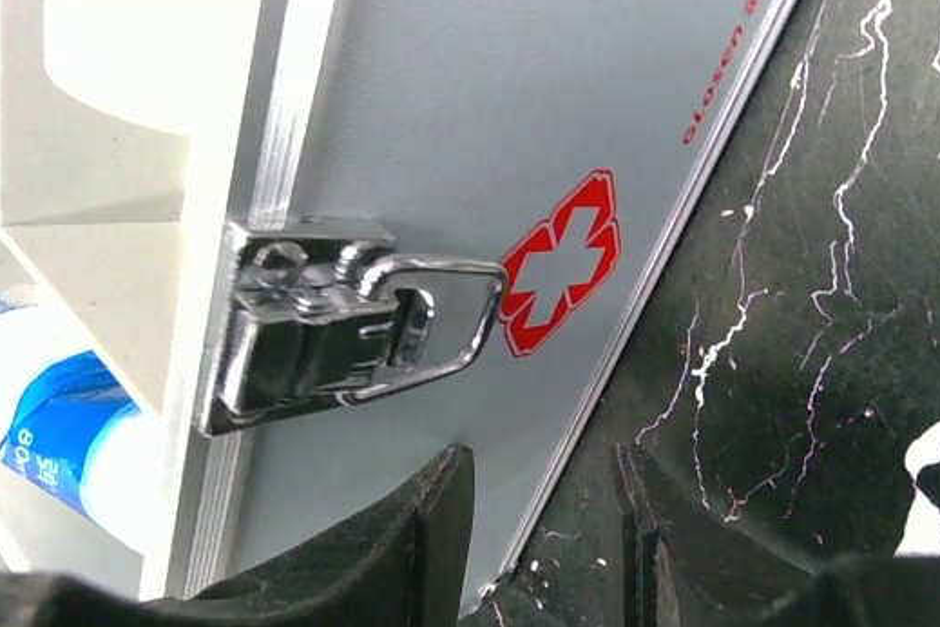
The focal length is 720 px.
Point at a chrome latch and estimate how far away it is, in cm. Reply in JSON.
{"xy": [343, 319], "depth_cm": 8.2}
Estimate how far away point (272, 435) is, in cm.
10.0
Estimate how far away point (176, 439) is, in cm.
8.7
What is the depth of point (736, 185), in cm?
16.3
